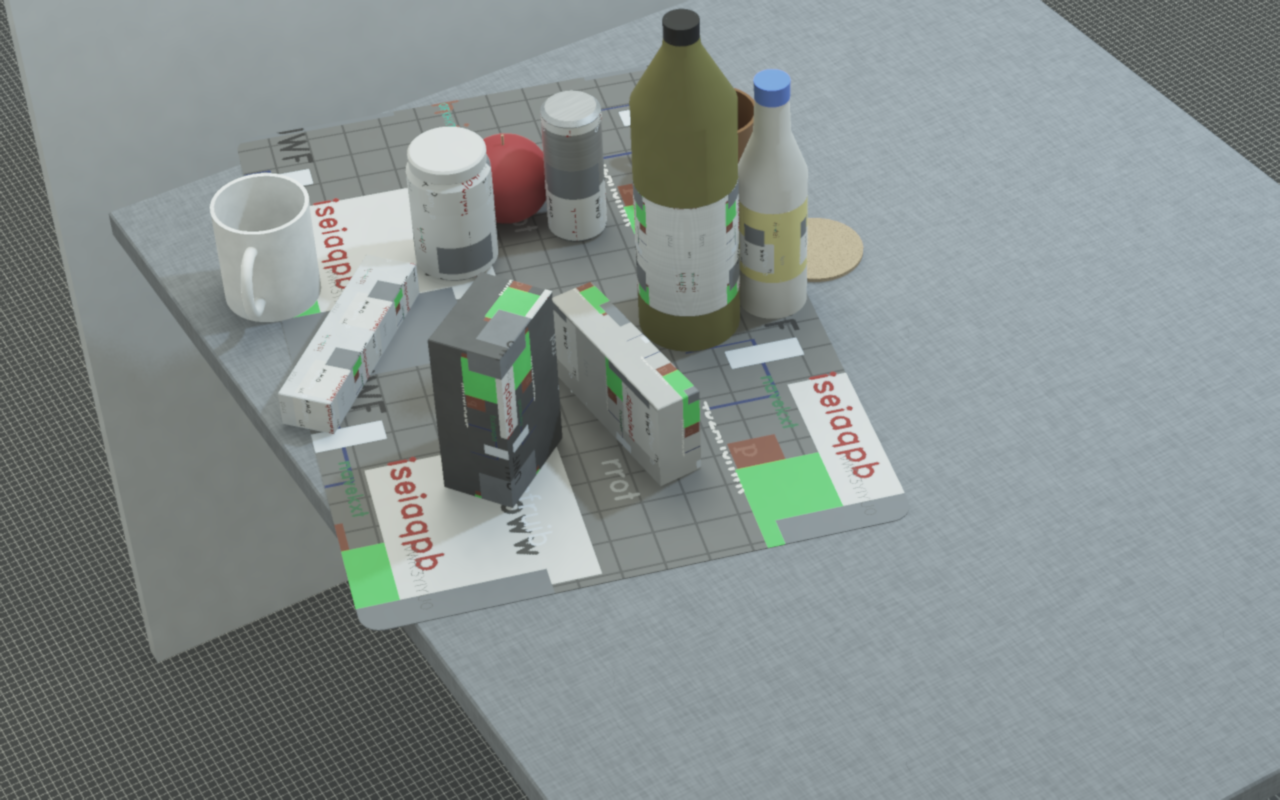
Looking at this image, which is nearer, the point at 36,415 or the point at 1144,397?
the point at 1144,397

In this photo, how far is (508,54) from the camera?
285.1cm

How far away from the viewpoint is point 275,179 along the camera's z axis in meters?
2.382

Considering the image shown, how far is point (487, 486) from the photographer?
219.8 cm

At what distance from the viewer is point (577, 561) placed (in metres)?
2.156

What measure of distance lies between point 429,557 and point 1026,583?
47.0cm

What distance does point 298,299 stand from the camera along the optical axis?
93.77 inches

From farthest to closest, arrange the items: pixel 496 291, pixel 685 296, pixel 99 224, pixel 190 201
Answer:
pixel 99 224 → pixel 190 201 → pixel 685 296 → pixel 496 291

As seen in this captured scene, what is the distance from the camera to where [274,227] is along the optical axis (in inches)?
95.25

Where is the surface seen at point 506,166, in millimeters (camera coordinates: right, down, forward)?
(-119, -207, 2425)

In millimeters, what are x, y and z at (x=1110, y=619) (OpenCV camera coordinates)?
(360, 168, 2092)

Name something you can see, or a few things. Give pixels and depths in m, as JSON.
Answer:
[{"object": "bottle", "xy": [685, 193], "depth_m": 2.224}, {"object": "mug", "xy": [266, 247], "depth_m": 2.331}]

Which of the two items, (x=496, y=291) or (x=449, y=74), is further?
(x=449, y=74)

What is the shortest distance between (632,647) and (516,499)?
0.185m

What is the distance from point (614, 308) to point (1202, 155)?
62.1 cm

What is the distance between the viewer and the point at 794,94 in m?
2.612

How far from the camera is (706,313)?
7.587 feet

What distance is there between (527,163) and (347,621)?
2.875 feet
